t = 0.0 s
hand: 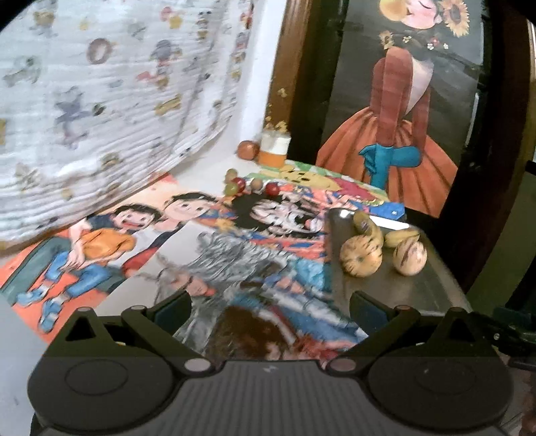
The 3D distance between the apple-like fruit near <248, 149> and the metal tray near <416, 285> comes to five hundred seventy-five millimetres.
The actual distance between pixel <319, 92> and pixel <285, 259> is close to seven hundred eighty-three millimetres.
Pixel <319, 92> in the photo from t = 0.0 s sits eight hundred twenty-four millimetres from the camera.
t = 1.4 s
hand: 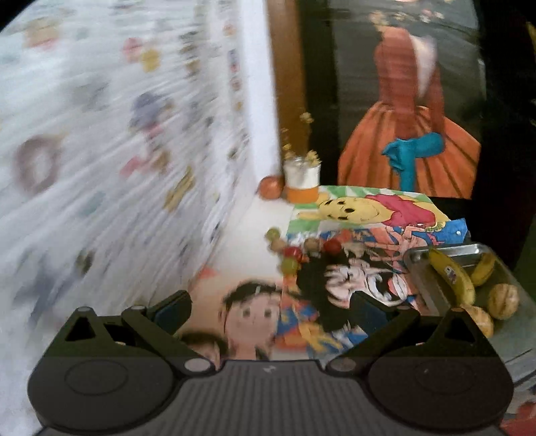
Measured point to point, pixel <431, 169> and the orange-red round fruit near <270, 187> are six hundred twenty-nine millimetres apart.
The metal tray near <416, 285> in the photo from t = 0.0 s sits two hundred ninety-nine millimetres from the camera.
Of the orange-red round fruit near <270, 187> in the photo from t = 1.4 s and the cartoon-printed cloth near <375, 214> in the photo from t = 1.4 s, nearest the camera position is the cartoon-printed cloth.
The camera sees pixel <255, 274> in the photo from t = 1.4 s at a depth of three hundred seventy-four millimetres.
